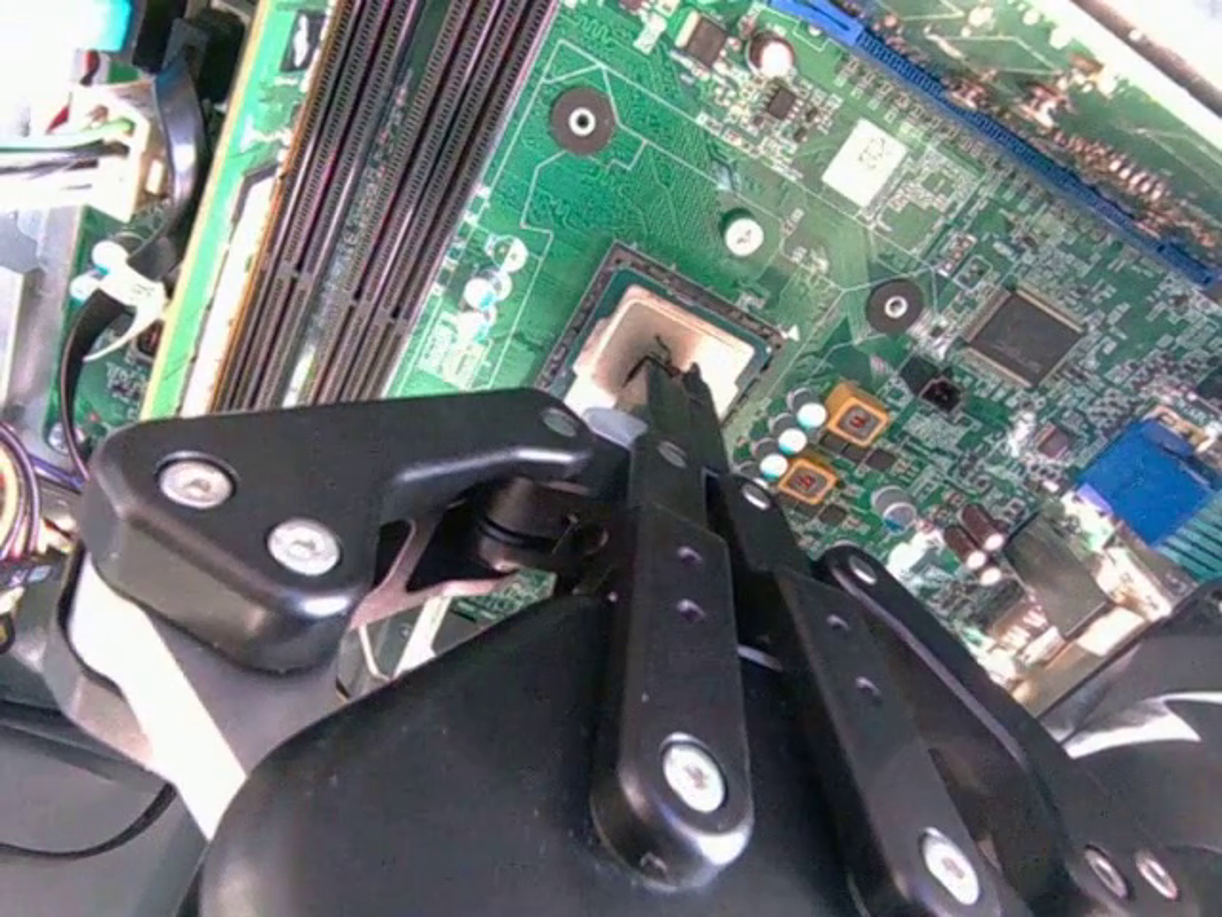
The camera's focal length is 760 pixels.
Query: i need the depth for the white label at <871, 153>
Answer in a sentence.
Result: The range from the camera to the white label at <871, 153> is 14.5cm.
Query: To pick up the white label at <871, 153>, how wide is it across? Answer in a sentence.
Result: The white label at <871, 153> has a width of 1.1cm.
